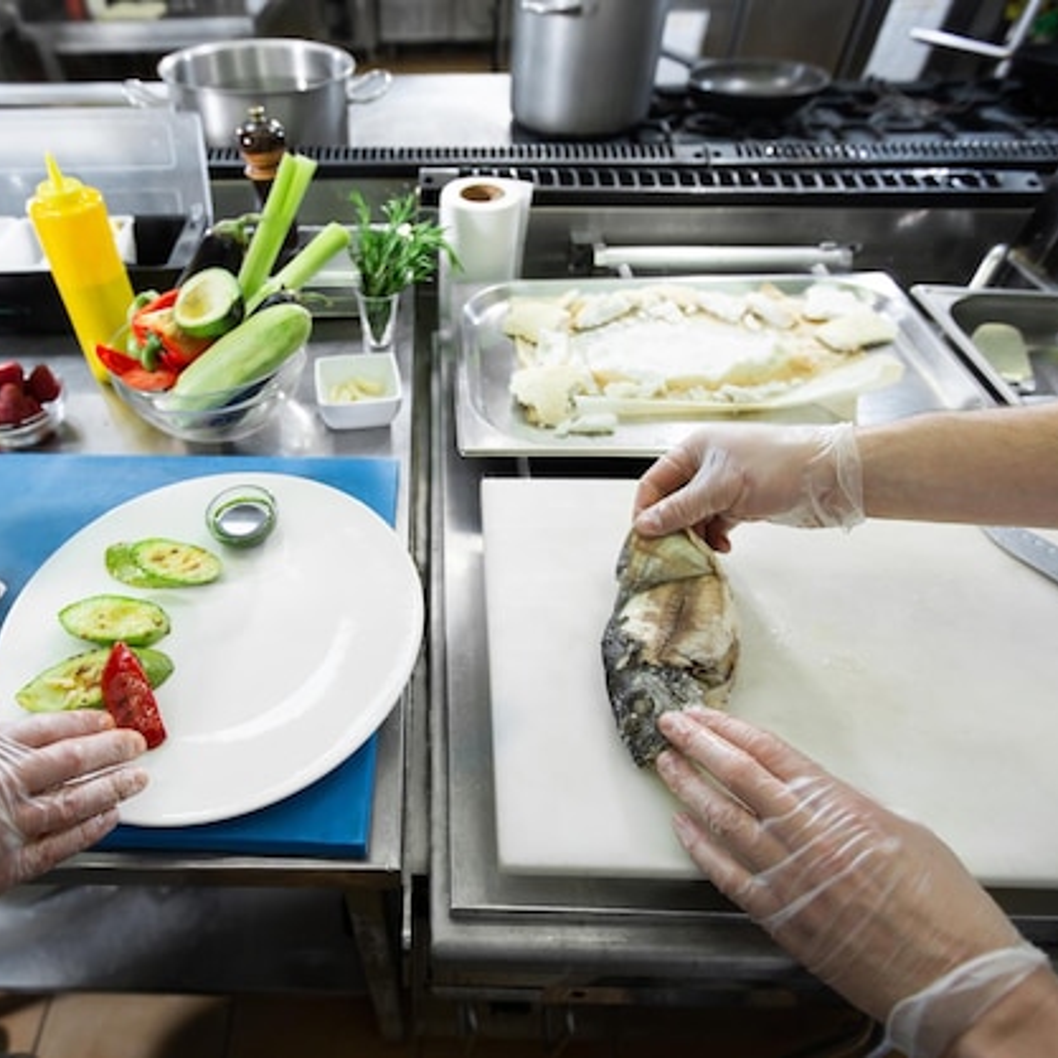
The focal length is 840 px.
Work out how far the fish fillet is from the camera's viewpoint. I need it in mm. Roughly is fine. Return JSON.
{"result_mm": 565}
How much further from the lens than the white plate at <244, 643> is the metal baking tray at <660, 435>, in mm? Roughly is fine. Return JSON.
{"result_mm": 172}
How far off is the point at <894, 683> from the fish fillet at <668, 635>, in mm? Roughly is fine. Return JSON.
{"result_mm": 168}
